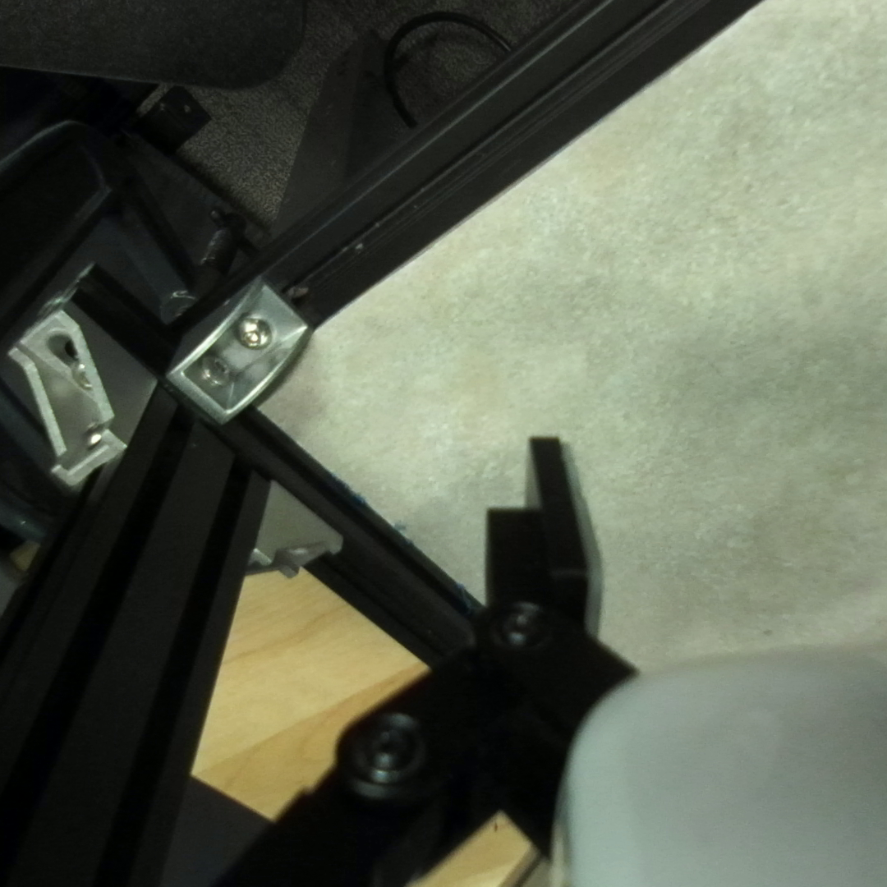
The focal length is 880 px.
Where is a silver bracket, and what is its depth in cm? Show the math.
Location: (240, 346)
Edges: (188, 399), (285, 302)
Span in the image = √((285 - 188)² + (399 - 302)²) = 137 px
Physical span ≈ 3.5 cm
Depth = focal length · physical span / span in the image = 880 · 3.5 / 137 = 22.5 cm
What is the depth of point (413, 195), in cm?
21.2
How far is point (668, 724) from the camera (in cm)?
7.5
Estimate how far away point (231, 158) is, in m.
1.13
